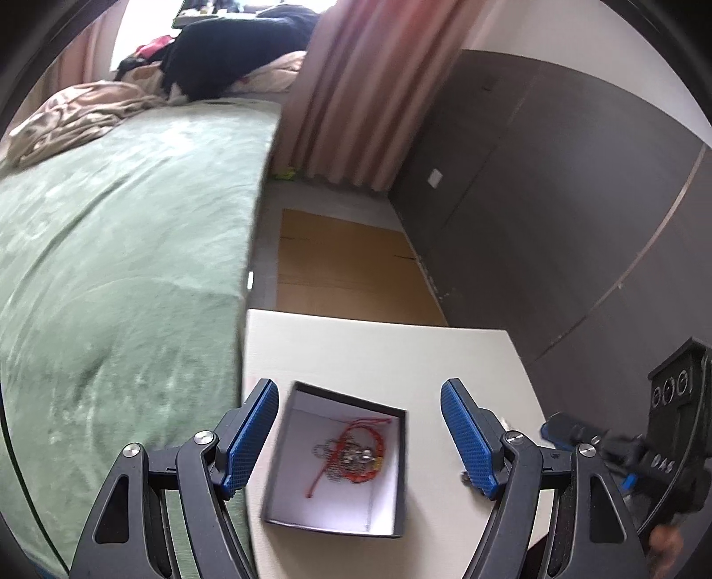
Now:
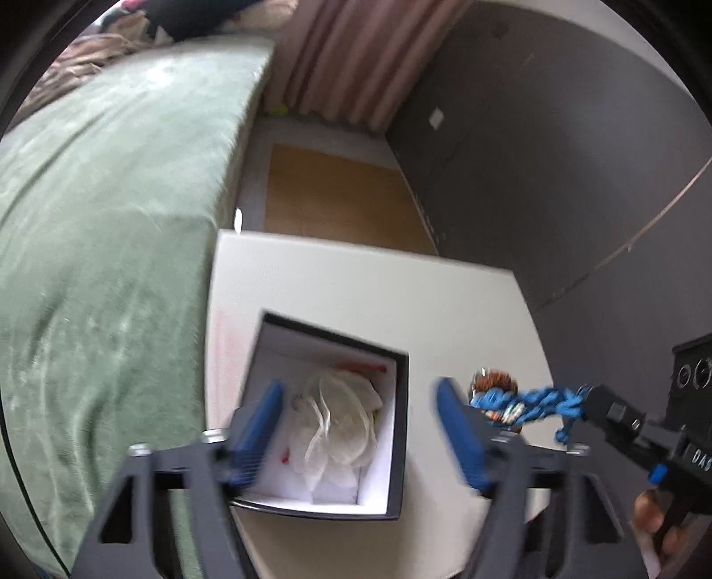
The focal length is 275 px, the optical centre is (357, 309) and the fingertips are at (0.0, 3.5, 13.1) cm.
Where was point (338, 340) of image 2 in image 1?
[352, 401]
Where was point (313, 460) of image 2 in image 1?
[331, 494]
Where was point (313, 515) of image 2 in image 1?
[325, 531]
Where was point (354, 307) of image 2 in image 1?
[366, 374]
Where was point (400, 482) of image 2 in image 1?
[404, 510]
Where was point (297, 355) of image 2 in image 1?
[319, 413]
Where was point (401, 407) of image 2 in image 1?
[403, 451]
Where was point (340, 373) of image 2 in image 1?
[353, 427]
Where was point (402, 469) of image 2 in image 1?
[405, 499]
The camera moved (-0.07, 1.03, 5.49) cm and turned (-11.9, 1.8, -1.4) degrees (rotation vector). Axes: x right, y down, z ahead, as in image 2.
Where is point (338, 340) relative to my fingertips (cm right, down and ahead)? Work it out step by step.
Same point in image 1: (352, 401)
Lens distortion: small
Without the rotation = (352, 401) rotated by (11.9, -1.8, 1.4) degrees = (342, 341)
Parallax in x = 342 - 338 = 4 px, too small to triangulate
Depth by eye ≈ 17.7 cm
Right of the camera = (x - centre x) · depth / focal length = (338 - 357) · 17.7 / 275 = -1.2 cm
Down from the camera = (y - centre y) · depth / focal length = (340 - 309) · 17.7 / 275 = 2.0 cm
Offset = (right, down, depth) - fingertips = (-1.2, 2.0, 17.7) - (0.0, 3.5, 13.1) = (-1.2, -1.5, 4.6) cm
Between the fingers? no
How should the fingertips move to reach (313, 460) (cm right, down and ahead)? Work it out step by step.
Same point in image 1: (331, 494)
Lens distortion: too large to triangulate
Depth by eye ≈ 16.8 cm
Right of the camera ≈ -3.1 cm
Down from the camera ≈ 10.4 cm
Offset = (right, down, depth) - fingertips = (-3.1, 10.4, 16.8) - (0.0, 3.5, 13.1) = (-3.1, 6.9, 3.7) cm
Between the fingers? no
